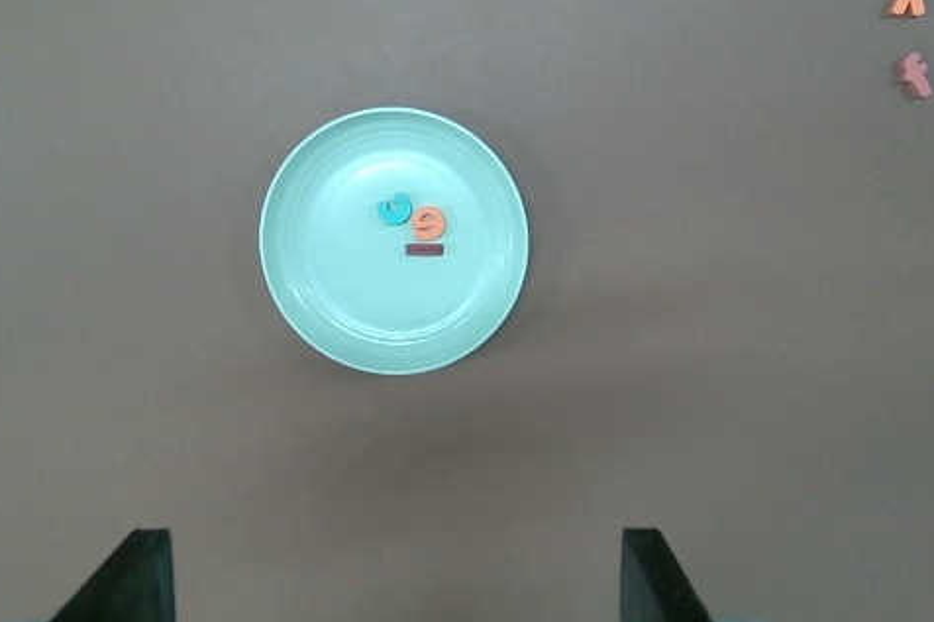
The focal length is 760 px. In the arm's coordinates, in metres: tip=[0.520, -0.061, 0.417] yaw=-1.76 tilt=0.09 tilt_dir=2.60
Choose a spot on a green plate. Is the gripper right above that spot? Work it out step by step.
Green plate: at (383, 309)
Spot straight below the gripper: (451, 243)
Offset right in the image ≈ -0.053 m
Offset up in the image ≈ -0.049 m
Image right, in the arm's axes = (cos(yaw), sin(yaw)) = (cos(-1.76), sin(-1.76)) = (-0.188, -0.982)
Image up, in the arm's axes = (-sin(yaw), cos(yaw)) = (0.982, -0.188)
Move = offset right * image right + offset up * image up = -0.053 * (-0.188, -0.982) + (-0.049) * (0.982, -0.188) = (-0.038, 0.061) m
Goal = tip + move = (0.520, -0.061) + (-0.038, 0.061) = (0.482, 0.000) m
Length of the move = sqrt((-0.038)^2 + 0.061^2) = 0.072 m
Lined up (within 0.02 m)? 0.072 >= 0.02, so no
